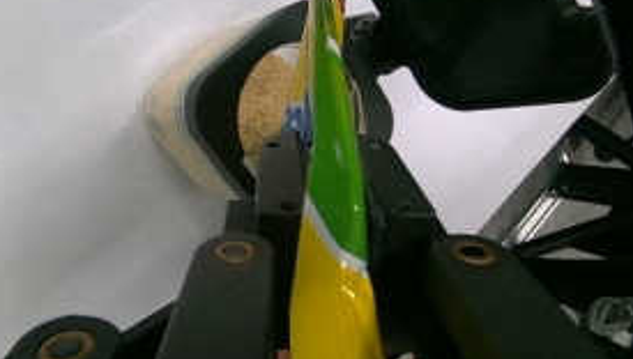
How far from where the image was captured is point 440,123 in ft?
1.130

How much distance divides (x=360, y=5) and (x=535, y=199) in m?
1.327

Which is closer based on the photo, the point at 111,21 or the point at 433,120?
the point at 111,21

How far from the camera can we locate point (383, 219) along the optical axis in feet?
0.282

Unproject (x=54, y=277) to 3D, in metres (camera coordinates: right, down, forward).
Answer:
(-0.124, 0.046, 0.227)

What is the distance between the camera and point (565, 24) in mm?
158

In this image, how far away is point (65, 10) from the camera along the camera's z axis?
0.214m

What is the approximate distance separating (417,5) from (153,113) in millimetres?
122

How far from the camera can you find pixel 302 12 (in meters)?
0.188

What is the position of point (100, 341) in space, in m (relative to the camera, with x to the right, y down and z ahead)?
(-0.026, 0.020, 0.059)

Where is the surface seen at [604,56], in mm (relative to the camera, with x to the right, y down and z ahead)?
(87, -38, 159)

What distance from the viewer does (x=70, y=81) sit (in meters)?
0.219

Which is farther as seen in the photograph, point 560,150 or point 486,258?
point 560,150

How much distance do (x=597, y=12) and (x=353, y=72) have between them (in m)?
0.086

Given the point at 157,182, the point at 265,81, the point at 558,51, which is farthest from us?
the point at 157,182

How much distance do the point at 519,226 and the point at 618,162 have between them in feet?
1.083

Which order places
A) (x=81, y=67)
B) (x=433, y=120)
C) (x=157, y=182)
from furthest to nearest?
(x=433, y=120), (x=157, y=182), (x=81, y=67)

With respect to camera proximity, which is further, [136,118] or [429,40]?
[136,118]

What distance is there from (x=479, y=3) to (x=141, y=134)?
16.1 centimetres

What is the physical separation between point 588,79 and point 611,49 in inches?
0.45

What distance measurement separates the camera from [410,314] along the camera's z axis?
88 millimetres

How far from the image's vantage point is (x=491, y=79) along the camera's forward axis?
188mm

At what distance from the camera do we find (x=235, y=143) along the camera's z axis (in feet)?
0.592
